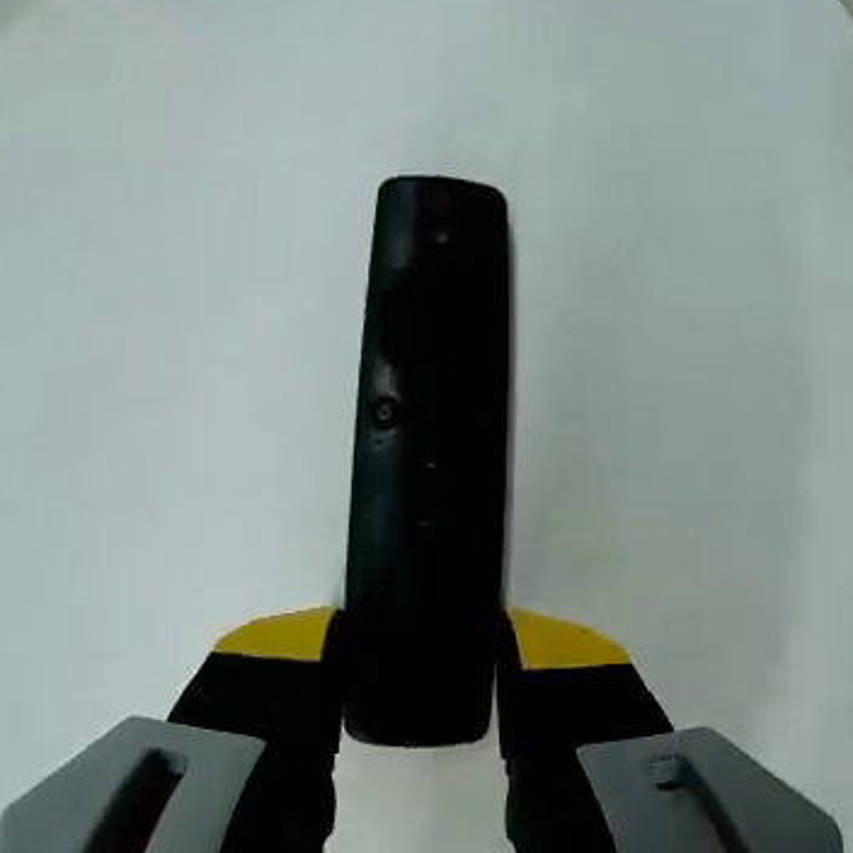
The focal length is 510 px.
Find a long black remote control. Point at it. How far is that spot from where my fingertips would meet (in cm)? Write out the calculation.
Where the fingertips would meet: pixel (415, 556), depth ~ 12.4 cm
Long black remote control: pixel (432, 422), depth ~ 12.0 cm
Forward = object depth - fingertip depth = 12.0 - 12.4 = -0.4 cm
Right of the fingertips ~ 0.4 cm
Down from the fingertips ~ -3.5 cm
Straight-line distance = sqrt(forward**2 + right**2 + down**2) = sqrt((-0.4)**2 + 0.4**2 + (-3.5)**2) = 3.5 cm
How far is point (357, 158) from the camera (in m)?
0.15
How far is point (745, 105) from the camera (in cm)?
16.8
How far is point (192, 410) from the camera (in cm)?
13.4
